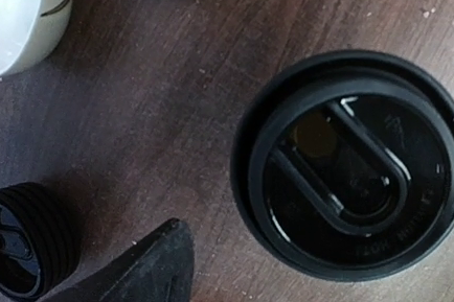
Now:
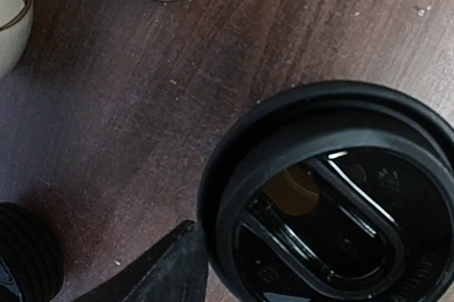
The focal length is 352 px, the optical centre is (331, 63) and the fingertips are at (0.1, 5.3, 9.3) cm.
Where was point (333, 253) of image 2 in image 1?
[347, 192]
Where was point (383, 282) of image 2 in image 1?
[389, 218]
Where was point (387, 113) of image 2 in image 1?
[393, 78]
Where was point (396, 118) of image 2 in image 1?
[401, 82]
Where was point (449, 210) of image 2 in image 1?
[443, 155]
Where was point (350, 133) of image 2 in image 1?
[361, 81]
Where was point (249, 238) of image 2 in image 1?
[277, 175]
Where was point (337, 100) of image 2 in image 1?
[351, 67]
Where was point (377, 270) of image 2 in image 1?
[384, 207]
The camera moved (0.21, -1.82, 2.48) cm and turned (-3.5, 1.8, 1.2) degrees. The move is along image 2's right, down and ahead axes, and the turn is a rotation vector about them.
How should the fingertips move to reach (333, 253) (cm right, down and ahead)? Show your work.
Match in image 1: (347, 192)
Lens distortion: too large to triangulate
Depth by eye: about 9.0 cm
Right of the camera: about 0.0 cm
Down from the camera: about 5.4 cm
Offset = (right, down, depth) - fingertips = (0.0, 5.4, 9.0) - (0.1, 5.3, 9.3) = (-0.1, 0.1, -0.3) cm
Between the fingers? yes
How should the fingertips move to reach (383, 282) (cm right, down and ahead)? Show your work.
Match in image 1: (389, 218)
Lens distortion: too large to triangulate
Depth by eye: about 8.7 cm
Right of the camera: about 1.5 cm
Down from the camera: about 6.2 cm
Offset = (right, down, depth) - fingertips = (1.5, 6.2, 8.7) - (0.1, 5.3, 9.3) = (1.4, 0.9, -0.6) cm
Between the fingers? yes
